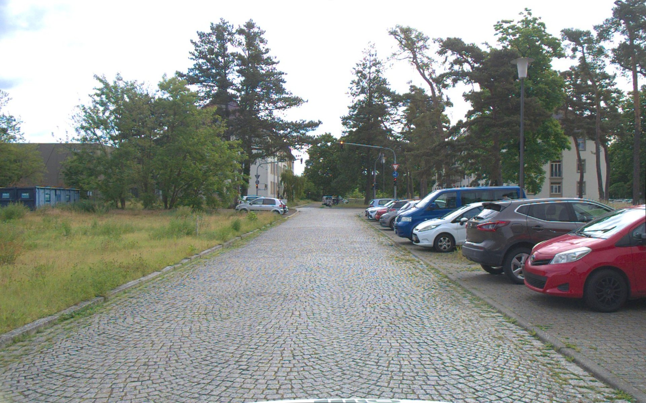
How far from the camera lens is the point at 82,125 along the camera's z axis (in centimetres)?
4024

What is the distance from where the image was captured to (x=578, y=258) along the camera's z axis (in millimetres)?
7876

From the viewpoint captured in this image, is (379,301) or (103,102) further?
(103,102)

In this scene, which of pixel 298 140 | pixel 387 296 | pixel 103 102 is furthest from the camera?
pixel 298 140

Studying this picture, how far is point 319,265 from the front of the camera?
496 inches

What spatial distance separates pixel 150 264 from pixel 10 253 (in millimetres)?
3540

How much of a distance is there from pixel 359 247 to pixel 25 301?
11.5 metres

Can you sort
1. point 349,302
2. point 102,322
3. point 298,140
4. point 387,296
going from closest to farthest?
1. point 102,322
2. point 349,302
3. point 387,296
4. point 298,140

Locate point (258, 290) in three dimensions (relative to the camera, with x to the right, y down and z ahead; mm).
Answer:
(-1156, 1464, 8966)

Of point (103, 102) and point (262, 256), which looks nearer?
point (262, 256)

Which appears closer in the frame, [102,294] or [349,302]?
[349,302]

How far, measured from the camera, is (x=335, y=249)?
16631 millimetres

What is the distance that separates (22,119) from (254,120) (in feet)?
97.4

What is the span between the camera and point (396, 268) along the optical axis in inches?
485

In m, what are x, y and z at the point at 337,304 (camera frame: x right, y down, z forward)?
(0.14, 1.48, 7.91)

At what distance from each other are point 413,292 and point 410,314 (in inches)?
69.3

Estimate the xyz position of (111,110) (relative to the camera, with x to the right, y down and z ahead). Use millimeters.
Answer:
(-15776, -6069, 39563)

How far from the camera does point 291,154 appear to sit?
59.4 m

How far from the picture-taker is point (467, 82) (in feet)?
137

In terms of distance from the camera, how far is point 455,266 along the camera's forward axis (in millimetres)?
13190

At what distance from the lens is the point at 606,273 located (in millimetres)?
7679

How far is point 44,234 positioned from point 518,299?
17517 mm

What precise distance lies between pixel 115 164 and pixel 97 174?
2.06 m
